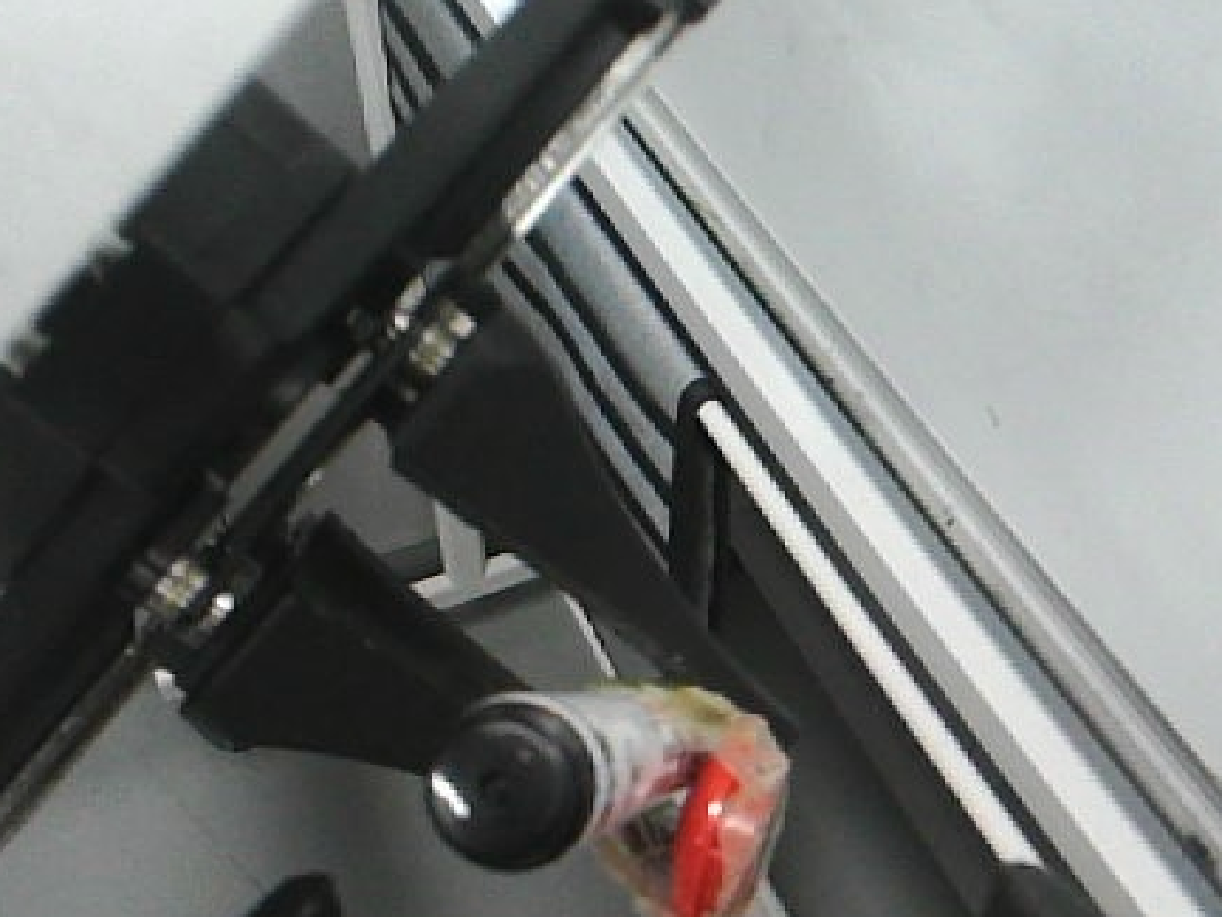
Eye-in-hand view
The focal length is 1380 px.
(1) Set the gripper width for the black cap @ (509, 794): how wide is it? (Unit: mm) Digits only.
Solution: 13
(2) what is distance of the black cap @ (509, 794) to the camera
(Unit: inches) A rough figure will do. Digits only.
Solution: 4
